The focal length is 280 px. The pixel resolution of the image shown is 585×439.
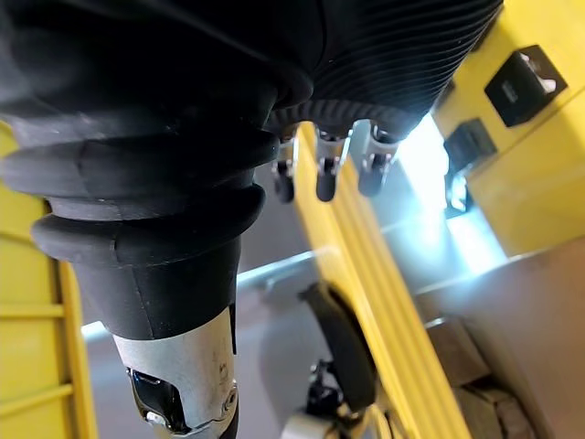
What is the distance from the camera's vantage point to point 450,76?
0.278 ft

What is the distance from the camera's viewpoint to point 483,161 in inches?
23.97

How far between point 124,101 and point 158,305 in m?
0.050

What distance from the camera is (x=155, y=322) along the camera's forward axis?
0.252 ft

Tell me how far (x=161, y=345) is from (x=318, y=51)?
0.090m

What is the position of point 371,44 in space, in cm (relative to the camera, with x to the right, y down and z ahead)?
(2.2, -4.7, 6.9)

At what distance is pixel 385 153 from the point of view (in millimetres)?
139

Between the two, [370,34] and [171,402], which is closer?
[370,34]

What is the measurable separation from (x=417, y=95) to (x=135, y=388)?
0.436ft

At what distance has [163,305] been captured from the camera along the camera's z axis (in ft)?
0.245

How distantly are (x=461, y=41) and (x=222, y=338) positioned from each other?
11.2 centimetres

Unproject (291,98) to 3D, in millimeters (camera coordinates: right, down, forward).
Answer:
(2, -35, 73)

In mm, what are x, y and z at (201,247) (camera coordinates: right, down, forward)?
(-20, 4, 65)

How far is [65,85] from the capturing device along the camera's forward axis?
0.143 feet

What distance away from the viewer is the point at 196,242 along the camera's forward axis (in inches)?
2.53

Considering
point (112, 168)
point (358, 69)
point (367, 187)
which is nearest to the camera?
point (112, 168)

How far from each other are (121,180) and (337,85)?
6.6 centimetres

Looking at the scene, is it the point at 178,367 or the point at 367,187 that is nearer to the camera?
the point at 178,367

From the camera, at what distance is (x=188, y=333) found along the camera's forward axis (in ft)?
0.272

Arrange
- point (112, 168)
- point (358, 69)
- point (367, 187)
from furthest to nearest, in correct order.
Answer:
point (367, 187) > point (358, 69) > point (112, 168)

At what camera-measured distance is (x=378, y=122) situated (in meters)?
0.108

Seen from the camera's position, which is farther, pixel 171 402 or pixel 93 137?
pixel 171 402

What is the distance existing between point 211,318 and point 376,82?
8.9 centimetres
